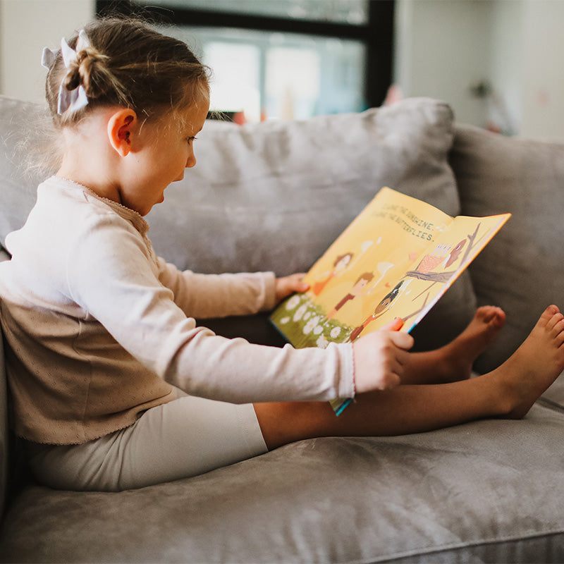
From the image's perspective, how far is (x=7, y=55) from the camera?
2693mm

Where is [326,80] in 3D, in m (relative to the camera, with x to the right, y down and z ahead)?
(0.29, -1.30, 3.56)

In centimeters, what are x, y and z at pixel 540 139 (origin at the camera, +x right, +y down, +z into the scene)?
(56, -31, 120)

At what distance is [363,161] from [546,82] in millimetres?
2725

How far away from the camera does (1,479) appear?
59 cm

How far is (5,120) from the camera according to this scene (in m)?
0.92

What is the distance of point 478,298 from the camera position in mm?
1097

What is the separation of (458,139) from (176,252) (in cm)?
65

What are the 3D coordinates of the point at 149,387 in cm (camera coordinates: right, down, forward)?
(-18, 14, 76)

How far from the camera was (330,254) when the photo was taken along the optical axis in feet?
3.23

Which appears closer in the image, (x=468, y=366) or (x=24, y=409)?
(x=24, y=409)

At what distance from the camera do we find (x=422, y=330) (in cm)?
104

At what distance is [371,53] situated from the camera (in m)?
3.53

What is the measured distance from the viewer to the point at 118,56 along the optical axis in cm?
66

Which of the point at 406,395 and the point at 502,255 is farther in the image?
the point at 502,255

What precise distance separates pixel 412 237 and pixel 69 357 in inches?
20.2

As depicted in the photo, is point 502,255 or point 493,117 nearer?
point 502,255

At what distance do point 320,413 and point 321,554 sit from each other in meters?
0.22

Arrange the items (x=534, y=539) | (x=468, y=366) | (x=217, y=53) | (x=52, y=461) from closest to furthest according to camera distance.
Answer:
(x=534, y=539)
(x=52, y=461)
(x=468, y=366)
(x=217, y=53)

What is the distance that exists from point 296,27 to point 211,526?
11.1 feet

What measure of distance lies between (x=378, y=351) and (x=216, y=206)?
49 centimetres

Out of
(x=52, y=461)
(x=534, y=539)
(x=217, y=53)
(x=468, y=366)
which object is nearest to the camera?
(x=534, y=539)

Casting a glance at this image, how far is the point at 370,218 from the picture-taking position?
969 millimetres
